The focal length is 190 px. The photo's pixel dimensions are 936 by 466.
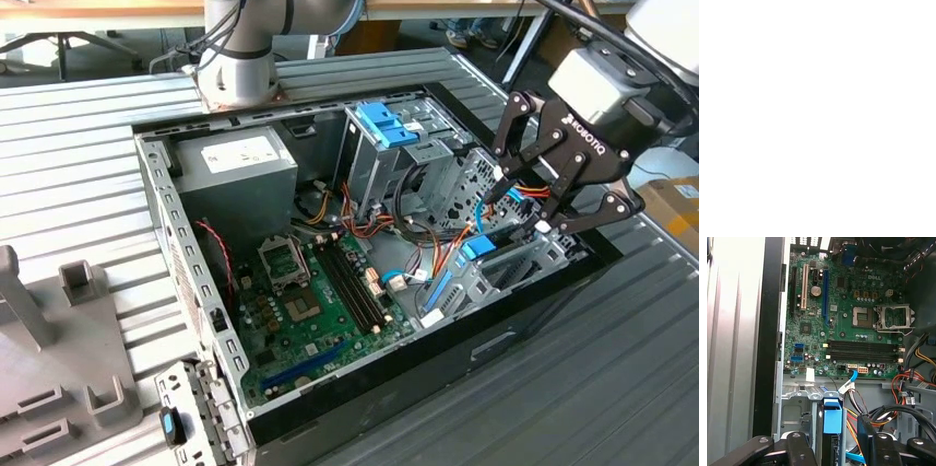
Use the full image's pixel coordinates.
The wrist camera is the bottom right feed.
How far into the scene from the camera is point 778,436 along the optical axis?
0.658 ft

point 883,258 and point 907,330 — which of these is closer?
point 883,258

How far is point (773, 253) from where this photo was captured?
0.679 feet

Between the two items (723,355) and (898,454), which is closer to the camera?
(898,454)

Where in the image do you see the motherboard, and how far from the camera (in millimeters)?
[848,294], 383 millimeters

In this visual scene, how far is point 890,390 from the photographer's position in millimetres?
392

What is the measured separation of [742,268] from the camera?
377mm

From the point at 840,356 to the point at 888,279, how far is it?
19.2cm

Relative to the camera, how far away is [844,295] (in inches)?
15.02

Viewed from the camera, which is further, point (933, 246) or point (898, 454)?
point (933, 246)

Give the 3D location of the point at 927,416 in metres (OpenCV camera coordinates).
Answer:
(0.171, 0.104, 0.301)

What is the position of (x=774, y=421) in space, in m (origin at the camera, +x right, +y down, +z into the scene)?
(-0.050, 0.075, 0.200)

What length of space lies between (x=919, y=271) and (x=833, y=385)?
27.3 cm

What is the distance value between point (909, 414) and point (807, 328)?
0.795 feet

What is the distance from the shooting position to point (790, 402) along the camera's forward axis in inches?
14.49

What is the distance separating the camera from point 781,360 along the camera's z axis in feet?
0.68

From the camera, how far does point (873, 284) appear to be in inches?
15.06

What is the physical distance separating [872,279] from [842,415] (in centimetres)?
29.0
